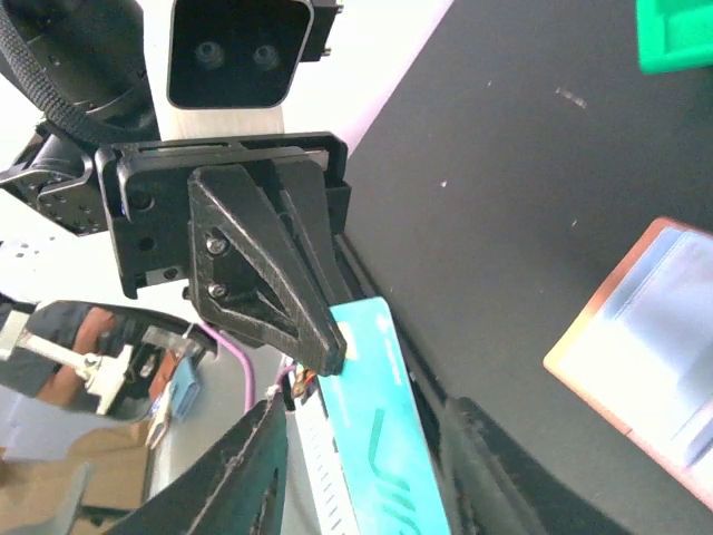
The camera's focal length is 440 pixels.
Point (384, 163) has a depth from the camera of 0.544 metres.
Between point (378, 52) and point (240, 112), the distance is 0.564 metres.
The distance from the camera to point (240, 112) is 0.158 metres.
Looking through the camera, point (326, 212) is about 0.157 metres away.
